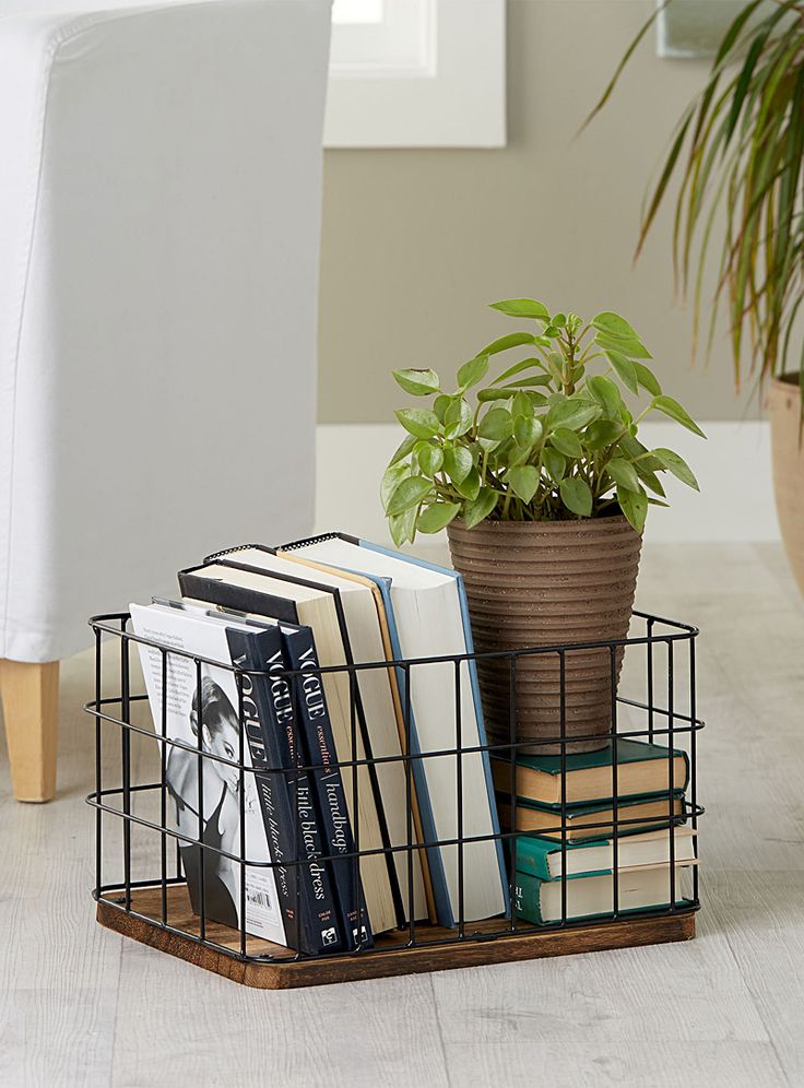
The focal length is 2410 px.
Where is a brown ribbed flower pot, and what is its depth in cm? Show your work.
Position in the image: (547, 612)
Endpoints: (545, 522), (552, 752)
Apparent size = √((552 - 545)² + (752 - 522)²) = 230 px
True size ≈ 14.5 cm
Depth = focal length · true size / apparent size = 2410 · 14.5 / 230 = 151.9 cm
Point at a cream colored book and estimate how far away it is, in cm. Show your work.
Position in the image: (337, 694)
Endpoints: (241, 553), (399, 920)
Apparent size = √((399 - 241)² + (920 - 553)²) = 400 px
True size ≈ 24.7 cm
Depth = focal length · true size / apparent size = 2410 · 24.7 / 400 = 148.8 cm
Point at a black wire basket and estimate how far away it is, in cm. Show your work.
Position in the image: (410, 944)
Endpoints: (95, 835), (694, 800)
Apparent size = √((694 - 95)² + (835 - 800)²) = 600 px
True size ≈ 38.6 cm
Depth = focal length · true size / apparent size = 2410 · 38.6 / 600 = 155.0 cm
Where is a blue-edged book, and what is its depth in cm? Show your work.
Position in the image: (436, 720)
Endpoints: (393, 553), (488, 917)
Apparent size = √((488 - 393)² + (917 - 553)²) = 376 px
True size ≈ 23.5 cm
Depth = focal length · true size / apparent size = 2410 · 23.5 / 376 = 150.6 cm
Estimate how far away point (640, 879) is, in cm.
155.2
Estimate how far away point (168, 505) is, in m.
1.946
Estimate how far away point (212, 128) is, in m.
1.959
